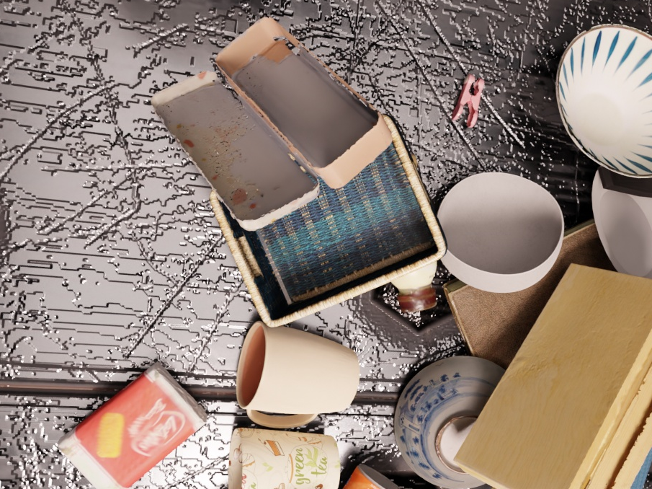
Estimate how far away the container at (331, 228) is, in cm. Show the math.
Edges: (237, 264), (423, 182)
Physical size ~ 19.5 cm
Apparent size = sqrt((423 - 237)**2 + (264 - 182)**2) = 203 px
Focal length ~ 660 px
Depth = focal length * physical size / apparent size = 660 * 19.5 / 203 = 63.4 cm
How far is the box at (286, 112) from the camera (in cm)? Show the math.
Edges: (235, 39), (344, 186)
Physical size ~ 16.5 cm
Apparent size = sqrt((344 - 235)**2 + (186 - 39)**2) = 183 px
Depth = focal length * physical size / apparent size = 660 * 16.5 / 183 = 59.5 cm
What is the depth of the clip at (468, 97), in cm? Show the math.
Edges: (483, 79), (466, 125)
Physical size ~ 5.5 cm
Apparent size = sqrt((483 - 466)**2 + (125 - 79)**2) = 49 px
Depth = focal length * physical size / apparent size = 660 * 5.5 / 49 = 74.1 cm
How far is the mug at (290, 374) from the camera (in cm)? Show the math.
Edges: (236, 375), (360, 374)
Physical size ~ 12.3 cm
Apparent size = sqrt((360 - 236)**2 + (375 - 374)**2) = 124 px
Depth = focal length * physical size / apparent size = 660 * 12.3 / 124 = 65.5 cm
